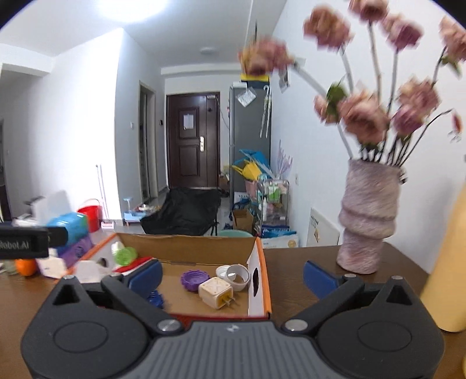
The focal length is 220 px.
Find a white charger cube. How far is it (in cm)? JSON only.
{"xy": [215, 291], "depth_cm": 33.0}
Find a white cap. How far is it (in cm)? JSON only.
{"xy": [237, 275], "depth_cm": 39.5}
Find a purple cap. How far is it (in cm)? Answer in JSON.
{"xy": [194, 278], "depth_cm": 38.5}
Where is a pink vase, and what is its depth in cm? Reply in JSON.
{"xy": [368, 222], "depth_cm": 36.7}
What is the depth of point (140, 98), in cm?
309.8
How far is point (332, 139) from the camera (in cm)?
107.7
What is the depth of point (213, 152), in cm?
453.1
